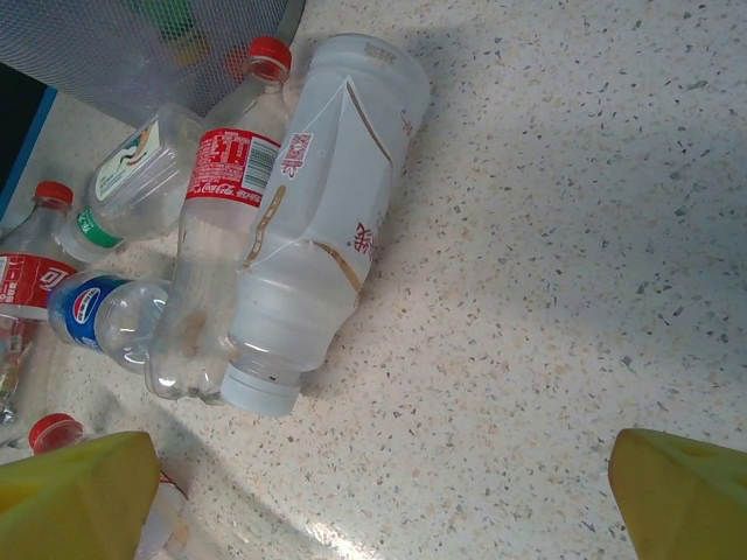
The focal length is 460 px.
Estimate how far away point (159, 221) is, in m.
0.359
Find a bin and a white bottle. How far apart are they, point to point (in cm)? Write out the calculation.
Bin: pixel (139, 47), depth ≈ 29.3 cm
White bottle: pixel (322, 235), depth ≈ 21.9 cm
Gap across the image ≈ 18.3 cm
Depth gap = 29.3 − 21.9 = 7.4 cm
Total distance = √(gap across the image² + depth gap²) = √(18.3² + 7.4²) = 19.7 cm
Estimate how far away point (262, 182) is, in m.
0.275
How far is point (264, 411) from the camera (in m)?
0.228
